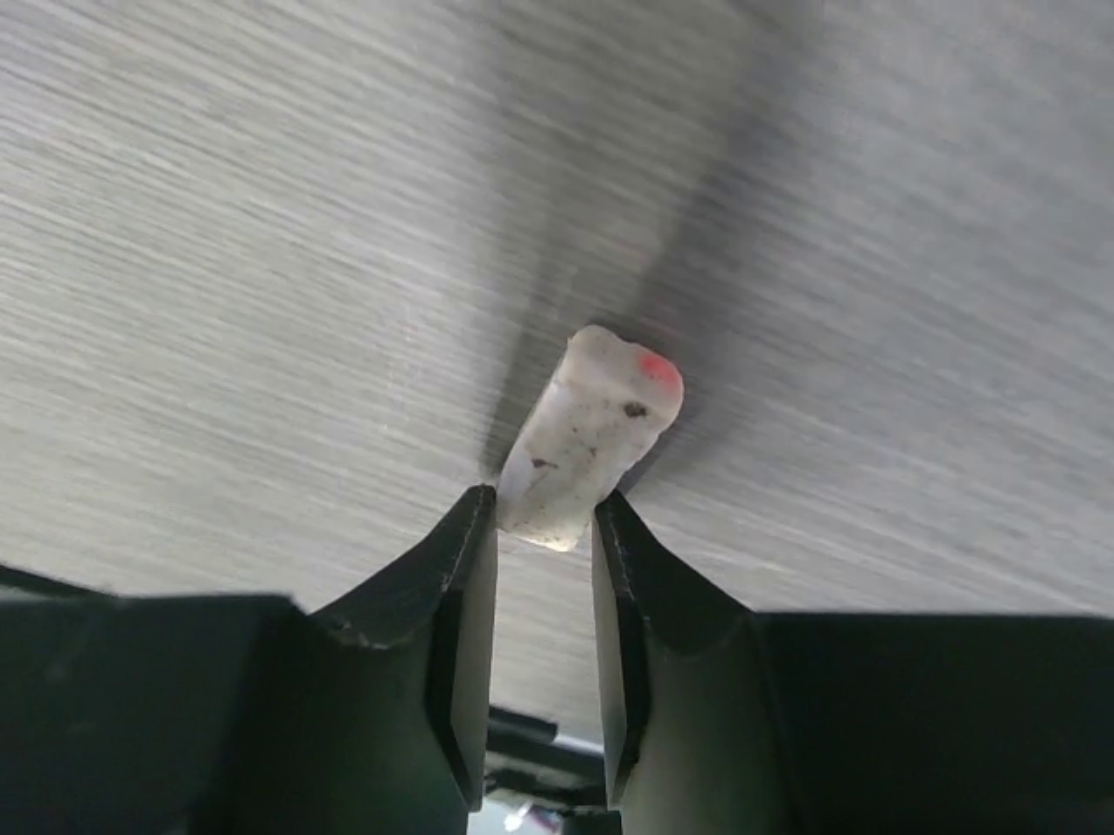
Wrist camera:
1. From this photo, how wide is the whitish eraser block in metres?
about 0.021m
